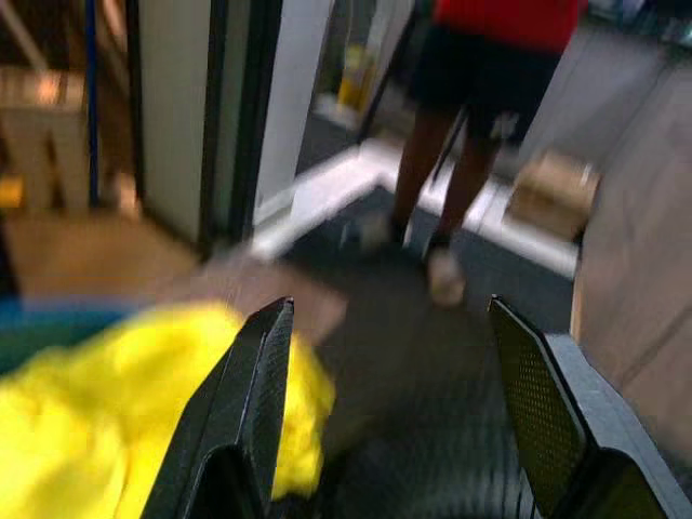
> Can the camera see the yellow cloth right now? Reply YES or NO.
YES
